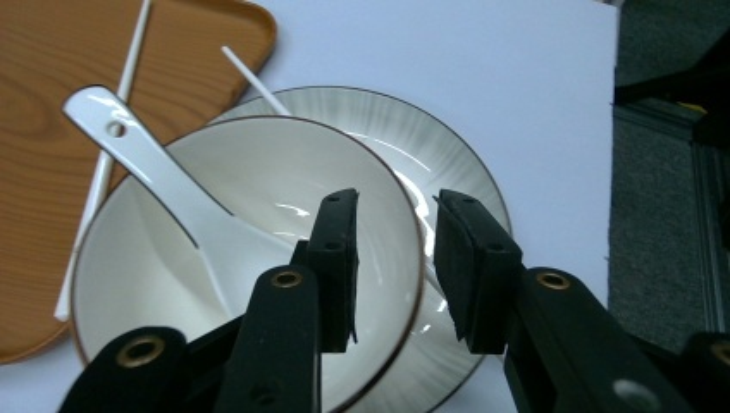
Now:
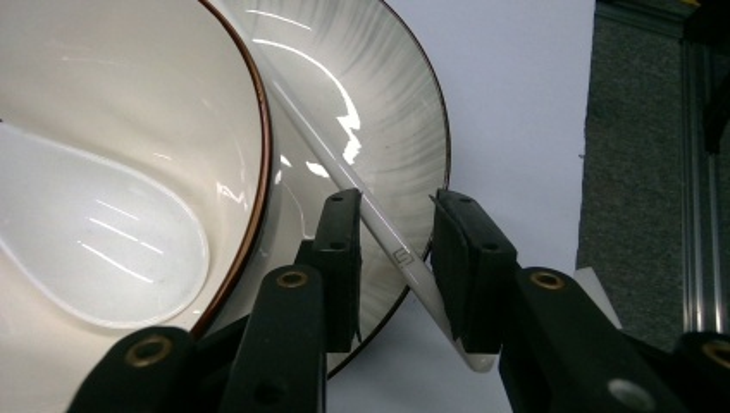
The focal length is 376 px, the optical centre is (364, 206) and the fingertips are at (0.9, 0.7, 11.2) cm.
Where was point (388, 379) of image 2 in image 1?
out of view
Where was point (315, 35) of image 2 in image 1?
[406, 156]
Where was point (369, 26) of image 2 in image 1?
[451, 154]
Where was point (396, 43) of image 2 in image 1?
[472, 168]
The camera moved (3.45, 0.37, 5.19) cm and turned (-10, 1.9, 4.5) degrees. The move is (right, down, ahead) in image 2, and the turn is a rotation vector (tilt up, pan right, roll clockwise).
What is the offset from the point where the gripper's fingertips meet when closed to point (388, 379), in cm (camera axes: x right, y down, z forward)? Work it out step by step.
In image 1: out of view, so can't triangulate
Estimated depth ≈ 13.3 cm
Right of the camera = (x - centre x) × depth / focal length = (388 - 364) × 13.3 / 376 = 0.8 cm
Down from the camera = (y - centre y) × depth / focal length = (379 - 206) × 13.3 / 376 = 6.1 cm
From the fingertips = (right, down, depth) - fingertips = (0.8, 6.1, 13.3) - (0.9, 0.7, 11.2) = (-0.1, 5.4, 2.1) cm
Between the fingers? no
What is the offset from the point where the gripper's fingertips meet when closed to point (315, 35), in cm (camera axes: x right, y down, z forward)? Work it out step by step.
In image 1: (406, 156)
Lens distortion: small
Corrected for the turn = (406, 156) rotated by (10, -1.9, -4.5) degrees = (388, 84)
Parallax in x = 388 - 315 = 73 px
Pixels from centre = 388 - 364 = 24 px
Depth = (focal length × move right - pixels from centre × move ahead) / parallax = (376 × 3.45 - 24 × 5.19) / 73 = (1297.2 - 124.56) / 73 = 1172.64 / 73 = 16.1 cm
Right of the camera = (x - centre x) × depth / focal length = (315 - 364) × 16.1 / 376 = -2.1 cm
Down from the camera = (y - centre y) × depth / focal length = (35 - 206) × 16.1 / 376 = -7.3 cm
From the fingertips = (right, down, depth) - fingertips = (-2.1, -7.3, 16.1) - (0.9, 0.7, 11.2) = (-3.0, -8.0, 4.9) cm
Between the fingers? no
